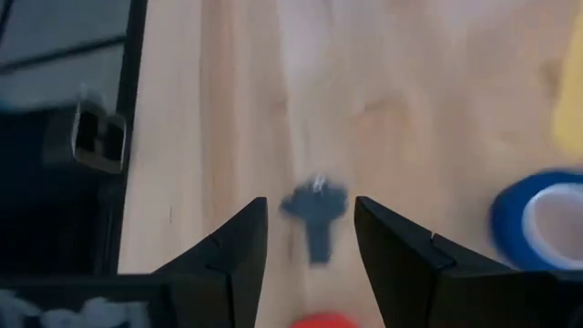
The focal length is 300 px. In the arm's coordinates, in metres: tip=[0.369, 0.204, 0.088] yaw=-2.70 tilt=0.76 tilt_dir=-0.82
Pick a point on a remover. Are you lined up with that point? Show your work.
Remover: pixel (313, 214)
Spot straight below the gripper: (346, 238)
Gap right in the picture ≈ -0.014 m
Gap up in the picture ≈ 0.010 m
Picture right, in the arm's axes = (cos(yaw), sin(yaw)) = (cos(-2.70), sin(-2.70)) = (-0.904, -0.427)
Picture up, in the arm's axes = (-sin(yaw), cos(yaw)) = (0.427, -0.904)
Move = gap right × picture right + gap up × picture up = -0.014 × (-0.904, -0.427) + 0.010 × (0.427, -0.904) = (0.017, -0.003) m
Target = tip + move = (0.369, 0.204) + (0.017, -0.003) = (0.386, 0.201) m
Distance to move = √(0.017² + (-0.003)²) = 0.017 m
Lined up (within 0.02 m)? 0.017 < 0.02, so yes
